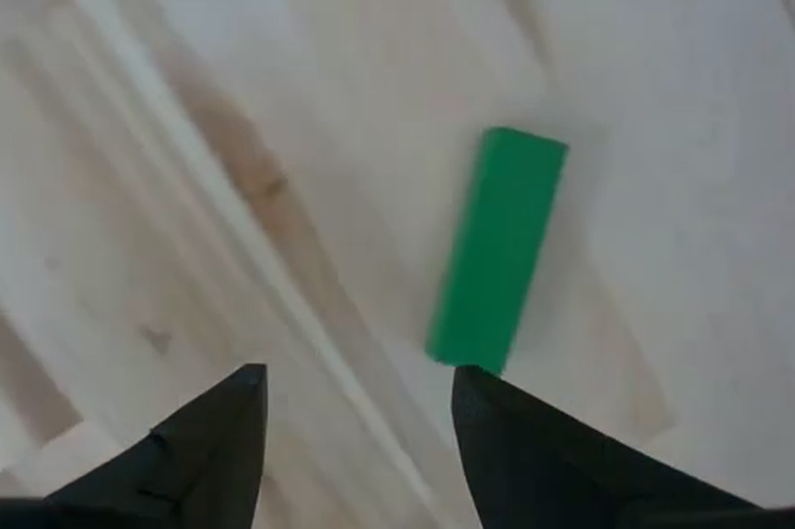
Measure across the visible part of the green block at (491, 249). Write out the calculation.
Physical size ≈ 2.7 cm
Edges: (454, 239), (536, 261)
Size in pixels = √((536 − 454)² + (261 − 239)²) = 85 px
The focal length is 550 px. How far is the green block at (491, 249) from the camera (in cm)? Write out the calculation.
Depth = focal length × physical size / size in pixels = 550 × 2.7 / 85 = 17.5 cm
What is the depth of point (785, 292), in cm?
19.1
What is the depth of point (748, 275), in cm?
19.0
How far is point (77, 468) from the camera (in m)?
0.195
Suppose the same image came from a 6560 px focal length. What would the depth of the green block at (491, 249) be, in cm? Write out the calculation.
Depth = focal length × physical size / size in pixels = 6560 × 2.7 / 85 = 208.4 cm
